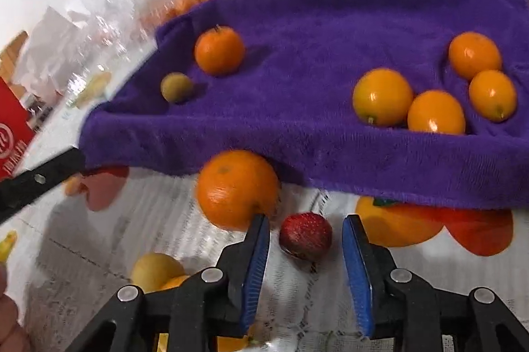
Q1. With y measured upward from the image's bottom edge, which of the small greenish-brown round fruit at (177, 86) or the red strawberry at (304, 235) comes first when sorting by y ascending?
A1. The red strawberry.

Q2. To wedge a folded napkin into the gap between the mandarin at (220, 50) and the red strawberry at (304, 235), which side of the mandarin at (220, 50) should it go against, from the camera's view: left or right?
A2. Right.

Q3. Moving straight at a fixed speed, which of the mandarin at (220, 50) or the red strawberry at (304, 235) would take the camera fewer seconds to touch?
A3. The red strawberry.

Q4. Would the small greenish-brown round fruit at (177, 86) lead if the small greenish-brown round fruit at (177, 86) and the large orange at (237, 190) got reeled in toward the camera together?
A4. No.

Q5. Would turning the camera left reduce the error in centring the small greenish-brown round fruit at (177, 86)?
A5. Yes.

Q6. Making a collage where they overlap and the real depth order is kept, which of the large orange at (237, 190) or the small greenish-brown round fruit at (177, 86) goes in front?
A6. The large orange.

